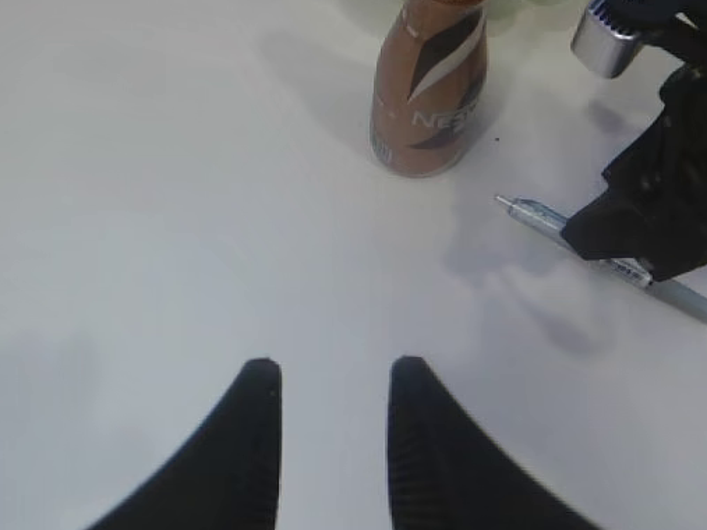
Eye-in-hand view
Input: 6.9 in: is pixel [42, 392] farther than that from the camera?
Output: Yes.
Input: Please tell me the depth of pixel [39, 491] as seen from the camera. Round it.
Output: 0.34 m.
